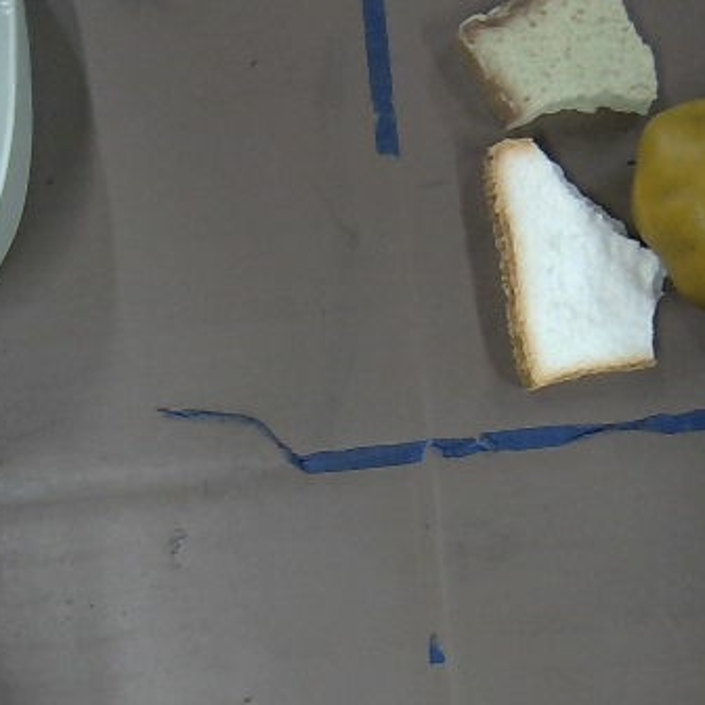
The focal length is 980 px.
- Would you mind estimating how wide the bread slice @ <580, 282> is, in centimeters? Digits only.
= 6.1
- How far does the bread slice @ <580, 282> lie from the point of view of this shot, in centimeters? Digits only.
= 43.1
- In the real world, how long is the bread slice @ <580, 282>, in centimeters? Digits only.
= 8.7
